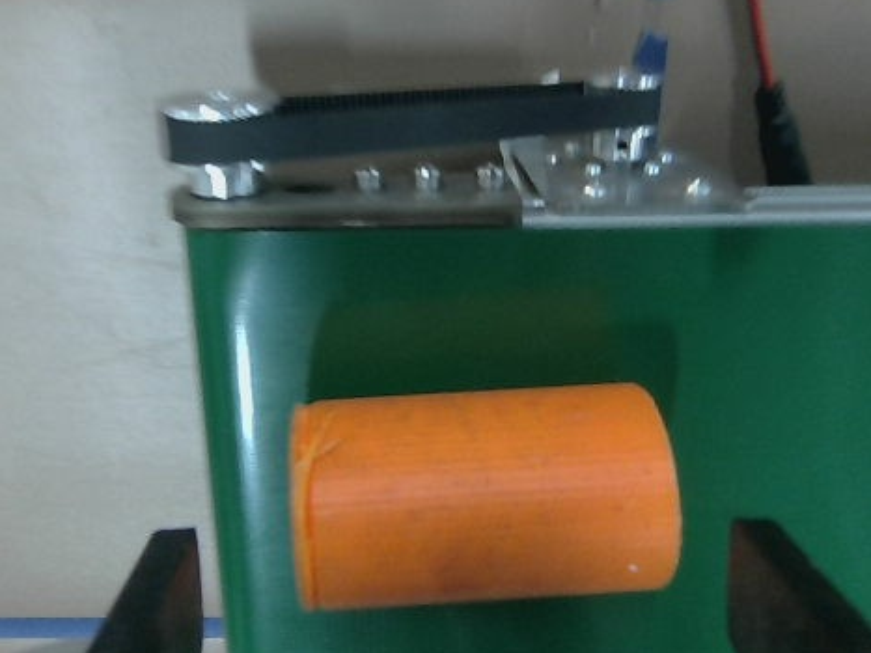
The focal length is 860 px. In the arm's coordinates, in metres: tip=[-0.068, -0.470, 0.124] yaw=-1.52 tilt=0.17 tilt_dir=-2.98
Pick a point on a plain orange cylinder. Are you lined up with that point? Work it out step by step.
Plain orange cylinder: pixel (489, 489)
Going straight down, the gripper lands at: (445, 464)
Gap right in the picture ≈ 0.010 m
Gap up in the picture ≈ -0.005 m
Picture right, in the arm's axes = (cos(yaw), sin(yaw)) = (cos(-1.52), sin(-1.52)) = (0.051, -0.999)
Picture up, in the arm's axes = (-sin(yaw), cos(yaw)) = (0.999, 0.051)
Move = gap right · picture right + gap up · picture up = 0.010 · (0.051, -0.999) + (-0.005) · (0.999, 0.051) = (-0.004, -0.010) m
New position = tip + move = (-0.068, -0.470) + (-0.004, -0.010) = (-0.072, -0.480) m
Length of the move = √((-0.004)² + (-0.010)²) = 0.011 m
Lined up (within 0.02 m)? 0.011 < 0.02, so yes
